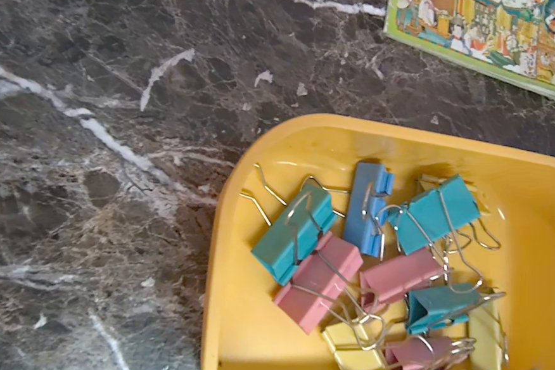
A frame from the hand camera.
Input: To push the teal binder clip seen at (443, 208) off the farther of the photo's left and right edges, which side of it do I poke, right or left?
Output: right
Input: Would you need to add to the teal binder clip's x-coordinate to reach the centre's x?
Output: no
